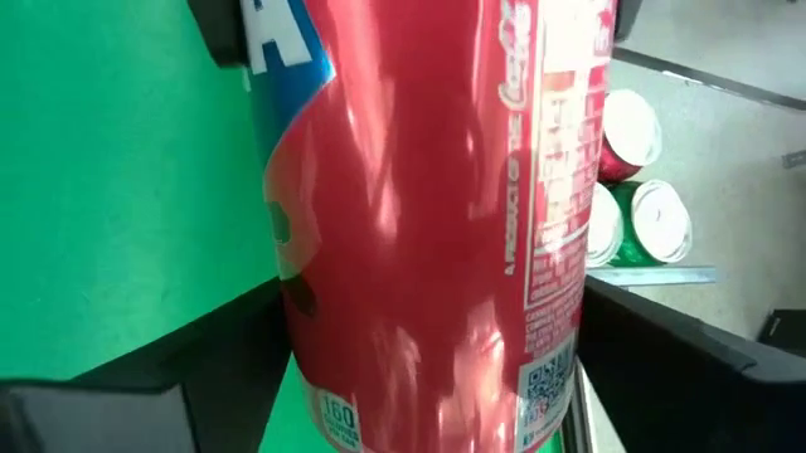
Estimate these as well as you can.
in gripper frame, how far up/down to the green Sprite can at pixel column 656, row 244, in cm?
down by 4.9
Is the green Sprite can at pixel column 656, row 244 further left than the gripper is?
No
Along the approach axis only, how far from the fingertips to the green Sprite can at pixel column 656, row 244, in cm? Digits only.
14.6
